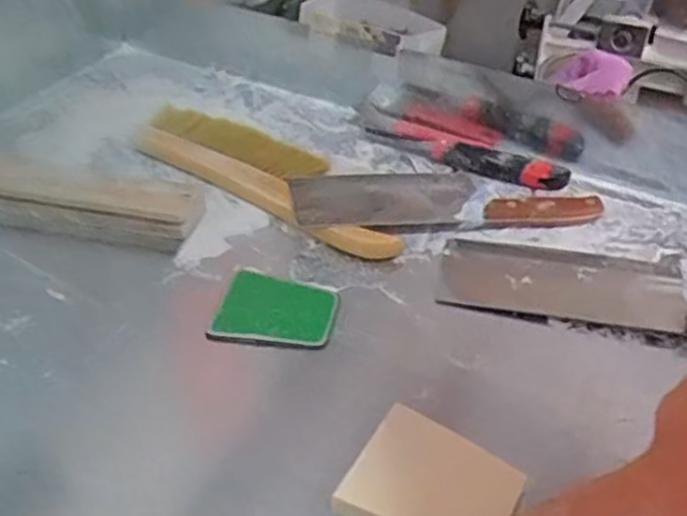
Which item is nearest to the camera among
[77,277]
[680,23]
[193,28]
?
[77,277]

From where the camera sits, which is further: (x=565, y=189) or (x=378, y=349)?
(x=565, y=189)

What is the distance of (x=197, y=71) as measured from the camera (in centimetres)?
92.2

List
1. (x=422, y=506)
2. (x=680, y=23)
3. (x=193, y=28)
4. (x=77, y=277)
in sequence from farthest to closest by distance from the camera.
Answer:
(x=680, y=23)
(x=193, y=28)
(x=77, y=277)
(x=422, y=506)

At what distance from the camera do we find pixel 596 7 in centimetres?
183.8

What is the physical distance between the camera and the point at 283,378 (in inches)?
21.73

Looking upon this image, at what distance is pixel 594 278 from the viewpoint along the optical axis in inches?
25.46

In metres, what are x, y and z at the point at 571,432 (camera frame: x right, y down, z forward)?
(0.167, 0.128, 0.528)

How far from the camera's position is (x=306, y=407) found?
0.532 metres

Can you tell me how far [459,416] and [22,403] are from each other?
31.9cm

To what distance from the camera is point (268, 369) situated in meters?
0.560

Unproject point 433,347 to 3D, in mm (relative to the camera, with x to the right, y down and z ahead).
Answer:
(73, 72, 581)

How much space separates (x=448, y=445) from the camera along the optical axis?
1.580ft

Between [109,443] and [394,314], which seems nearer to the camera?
[109,443]

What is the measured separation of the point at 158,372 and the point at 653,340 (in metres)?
0.399

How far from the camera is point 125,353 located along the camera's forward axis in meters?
0.567

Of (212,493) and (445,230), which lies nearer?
(212,493)

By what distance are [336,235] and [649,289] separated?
0.927 feet

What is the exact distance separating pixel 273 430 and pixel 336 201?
0.835ft

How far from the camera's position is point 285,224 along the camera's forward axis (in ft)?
2.284

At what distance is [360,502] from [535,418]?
16.2cm

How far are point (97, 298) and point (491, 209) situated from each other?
37.3cm

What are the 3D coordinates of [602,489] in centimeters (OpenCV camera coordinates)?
(12.6, 11.2, 35.1)
